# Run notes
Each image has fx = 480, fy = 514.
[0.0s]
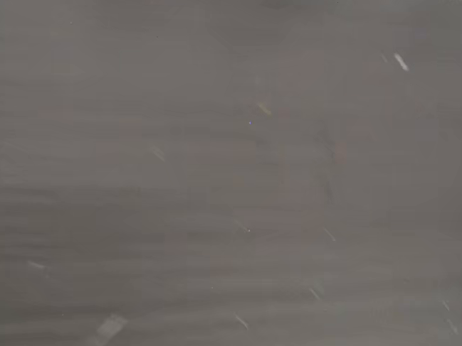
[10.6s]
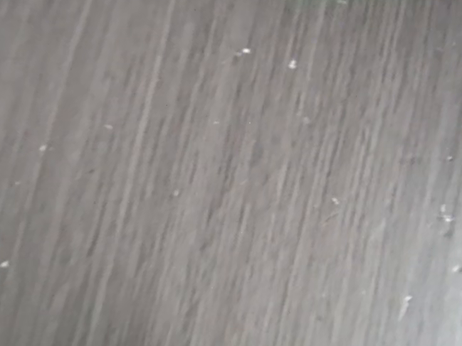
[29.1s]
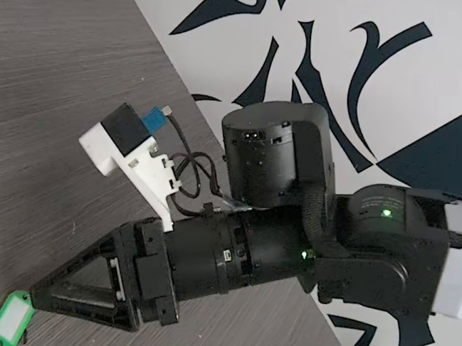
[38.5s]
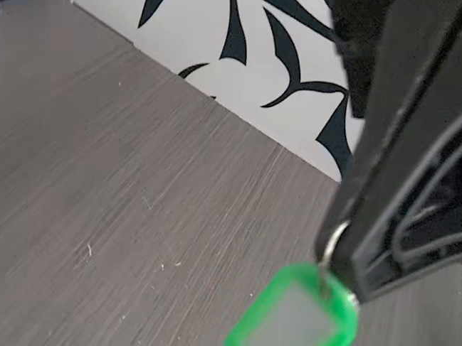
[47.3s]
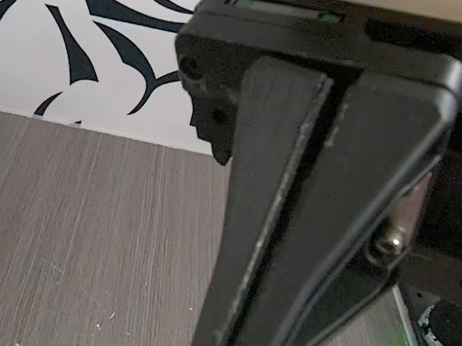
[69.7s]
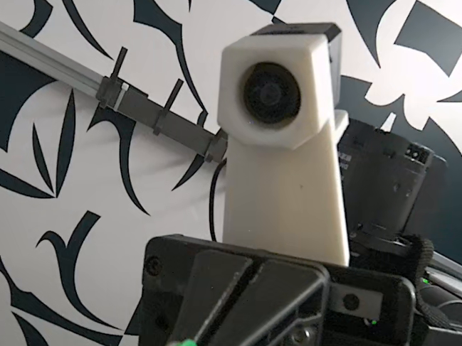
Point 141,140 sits 65.4 cm from the camera.
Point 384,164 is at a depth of 23.8 cm.
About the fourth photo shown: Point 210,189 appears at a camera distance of 57.0 cm.
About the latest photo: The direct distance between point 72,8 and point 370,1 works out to 39.9 cm.
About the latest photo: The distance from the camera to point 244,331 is 13.4 cm.
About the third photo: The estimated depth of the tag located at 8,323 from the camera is 31.8 cm.
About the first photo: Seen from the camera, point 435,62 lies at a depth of 49.9 cm.
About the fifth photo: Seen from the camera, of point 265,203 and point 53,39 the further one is point 53,39.
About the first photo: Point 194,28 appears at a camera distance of 42.1 cm.
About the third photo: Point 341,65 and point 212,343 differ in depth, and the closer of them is point 212,343.
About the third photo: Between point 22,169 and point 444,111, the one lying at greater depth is point 444,111.
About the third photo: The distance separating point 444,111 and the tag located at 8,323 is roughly 57.5 cm.
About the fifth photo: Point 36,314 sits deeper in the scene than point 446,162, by 30.3 cm.
